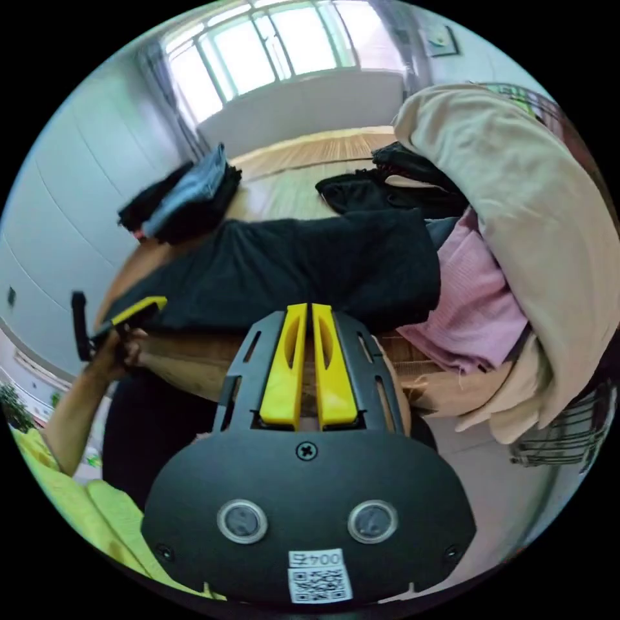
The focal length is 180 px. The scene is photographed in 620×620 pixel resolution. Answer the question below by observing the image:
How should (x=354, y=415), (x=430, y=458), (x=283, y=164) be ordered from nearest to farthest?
(x=430, y=458) → (x=354, y=415) → (x=283, y=164)

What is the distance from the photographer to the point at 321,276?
8.69 inches

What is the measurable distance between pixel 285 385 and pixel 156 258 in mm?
789

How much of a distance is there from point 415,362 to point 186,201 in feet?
2.059

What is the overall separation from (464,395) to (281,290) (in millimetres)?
281

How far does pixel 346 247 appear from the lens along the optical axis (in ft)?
0.688

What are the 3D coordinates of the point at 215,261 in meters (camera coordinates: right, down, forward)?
(-0.178, -0.101, 0.298)

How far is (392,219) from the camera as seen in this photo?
19.3cm

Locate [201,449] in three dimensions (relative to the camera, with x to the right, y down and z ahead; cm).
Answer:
(-3.6, 4.3, 4.2)

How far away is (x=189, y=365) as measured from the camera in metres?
0.264

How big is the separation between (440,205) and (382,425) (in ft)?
1.308

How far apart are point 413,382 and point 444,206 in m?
0.329

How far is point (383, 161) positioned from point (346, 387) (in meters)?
0.520

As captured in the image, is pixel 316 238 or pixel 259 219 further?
pixel 259 219

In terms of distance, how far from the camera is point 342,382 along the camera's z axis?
7.2 centimetres

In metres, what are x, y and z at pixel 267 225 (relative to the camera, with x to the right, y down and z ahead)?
(-0.076, -0.156, 0.286)

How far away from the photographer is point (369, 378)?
0.238ft

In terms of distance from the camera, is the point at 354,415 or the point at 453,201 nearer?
the point at 354,415

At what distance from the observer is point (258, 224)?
0.294 meters

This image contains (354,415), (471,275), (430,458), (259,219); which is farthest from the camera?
(259,219)

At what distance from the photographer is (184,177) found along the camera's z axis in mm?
521

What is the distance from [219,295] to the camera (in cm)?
25.1

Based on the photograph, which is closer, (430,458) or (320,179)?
(430,458)
